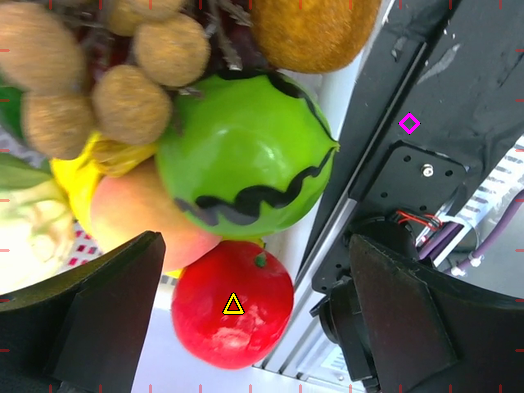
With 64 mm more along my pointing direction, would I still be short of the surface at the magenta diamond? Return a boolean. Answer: True
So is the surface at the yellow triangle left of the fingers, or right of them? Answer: Left.
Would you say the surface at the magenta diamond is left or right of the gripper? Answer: Right.
